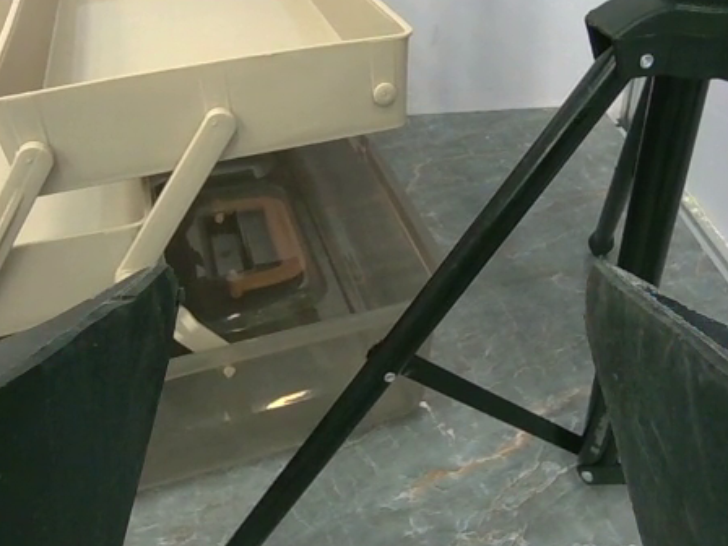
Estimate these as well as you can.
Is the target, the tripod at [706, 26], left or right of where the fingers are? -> Right
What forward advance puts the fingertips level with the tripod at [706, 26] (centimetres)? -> 9.7 cm
